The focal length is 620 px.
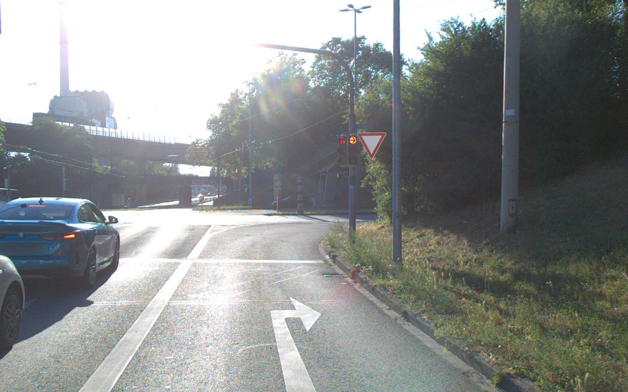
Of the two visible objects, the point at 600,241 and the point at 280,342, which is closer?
the point at 280,342

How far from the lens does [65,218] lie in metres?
9.66

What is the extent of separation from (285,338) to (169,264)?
747 cm

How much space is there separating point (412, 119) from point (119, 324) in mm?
12512

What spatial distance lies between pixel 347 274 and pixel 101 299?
5312 millimetres

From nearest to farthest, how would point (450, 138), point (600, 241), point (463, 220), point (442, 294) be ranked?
point (442, 294), point (600, 241), point (463, 220), point (450, 138)

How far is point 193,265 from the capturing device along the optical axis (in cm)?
1358

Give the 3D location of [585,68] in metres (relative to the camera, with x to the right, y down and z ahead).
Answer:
(7.04, -3.17, 16.28)

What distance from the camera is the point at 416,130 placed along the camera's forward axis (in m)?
18.6

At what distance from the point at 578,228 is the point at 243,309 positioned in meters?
6.78

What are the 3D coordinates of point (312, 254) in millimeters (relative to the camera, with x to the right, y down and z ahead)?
(-46, 1495, 16560)

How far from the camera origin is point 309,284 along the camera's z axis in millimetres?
10926

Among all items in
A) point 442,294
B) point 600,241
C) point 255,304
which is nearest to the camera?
point 442,294

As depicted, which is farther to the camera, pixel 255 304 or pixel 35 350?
pixel 255 304

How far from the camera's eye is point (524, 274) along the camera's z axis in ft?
32.0

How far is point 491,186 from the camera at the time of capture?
1750 cm

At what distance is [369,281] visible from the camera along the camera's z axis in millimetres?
10709

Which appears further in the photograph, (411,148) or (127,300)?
(411,148)

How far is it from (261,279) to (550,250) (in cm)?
511

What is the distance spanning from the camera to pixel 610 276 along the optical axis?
8574 mm

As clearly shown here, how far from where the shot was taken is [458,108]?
18695 mm

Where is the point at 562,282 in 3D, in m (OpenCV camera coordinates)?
(3.56, 1.19, 8.94)

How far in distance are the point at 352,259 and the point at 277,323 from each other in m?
5.25
